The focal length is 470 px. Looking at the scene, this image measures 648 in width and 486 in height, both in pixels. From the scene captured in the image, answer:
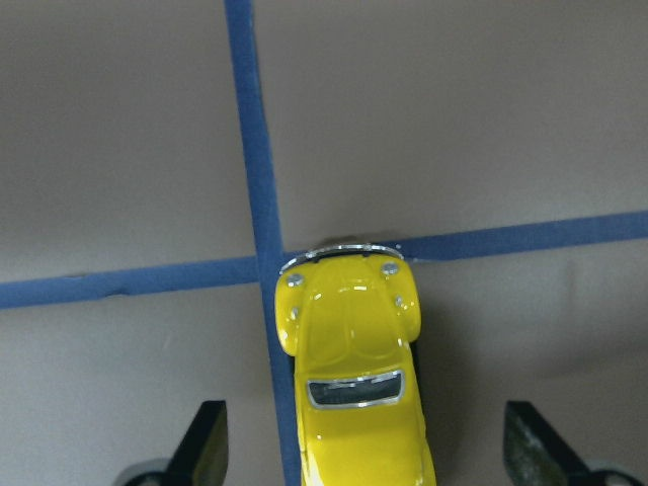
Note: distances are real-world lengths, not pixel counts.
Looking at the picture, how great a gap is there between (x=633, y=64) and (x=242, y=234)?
0.152 m

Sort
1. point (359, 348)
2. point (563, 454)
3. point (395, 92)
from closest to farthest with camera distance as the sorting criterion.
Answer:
point (563, 454)
point (359, 348)
point (395, 92)

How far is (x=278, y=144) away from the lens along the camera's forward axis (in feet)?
0.559

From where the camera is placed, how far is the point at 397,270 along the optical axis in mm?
152

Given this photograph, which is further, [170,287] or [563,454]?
[170,287]

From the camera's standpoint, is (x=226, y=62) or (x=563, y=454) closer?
(x=563, y=454)

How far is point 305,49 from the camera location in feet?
0.547

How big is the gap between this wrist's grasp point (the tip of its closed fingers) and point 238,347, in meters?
0.053

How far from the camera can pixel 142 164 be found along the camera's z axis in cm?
17.2

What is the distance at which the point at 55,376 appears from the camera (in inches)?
7.14

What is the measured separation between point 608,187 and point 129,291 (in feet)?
0.592

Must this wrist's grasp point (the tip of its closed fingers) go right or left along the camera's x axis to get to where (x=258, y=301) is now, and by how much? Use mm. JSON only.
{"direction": "left", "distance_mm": 38}

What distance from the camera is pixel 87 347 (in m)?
0.180

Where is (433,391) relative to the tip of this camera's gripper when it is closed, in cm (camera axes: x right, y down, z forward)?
(2.8, -0.2, 1.9)

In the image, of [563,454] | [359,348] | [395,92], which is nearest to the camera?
[563,454]

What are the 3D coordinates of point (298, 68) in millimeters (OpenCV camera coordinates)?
(-10, -63, 167)

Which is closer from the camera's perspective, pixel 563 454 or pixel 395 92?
pixel 563 454

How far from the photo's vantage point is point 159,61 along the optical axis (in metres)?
0.168

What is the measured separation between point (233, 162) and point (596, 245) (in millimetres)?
136

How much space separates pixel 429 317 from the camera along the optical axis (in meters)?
0.176

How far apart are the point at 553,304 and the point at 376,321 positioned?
0.241 ft

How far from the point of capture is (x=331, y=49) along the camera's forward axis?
0.546ft

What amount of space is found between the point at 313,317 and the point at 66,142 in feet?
0.367

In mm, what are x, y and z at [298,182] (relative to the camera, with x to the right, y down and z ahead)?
(-10, -23, 172)

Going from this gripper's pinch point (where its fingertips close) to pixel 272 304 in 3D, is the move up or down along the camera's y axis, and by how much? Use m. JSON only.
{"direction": "up", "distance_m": 0.035}

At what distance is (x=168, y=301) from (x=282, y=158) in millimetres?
69

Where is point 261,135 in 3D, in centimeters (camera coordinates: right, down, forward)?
(-2.4, -4.0, 17.0)
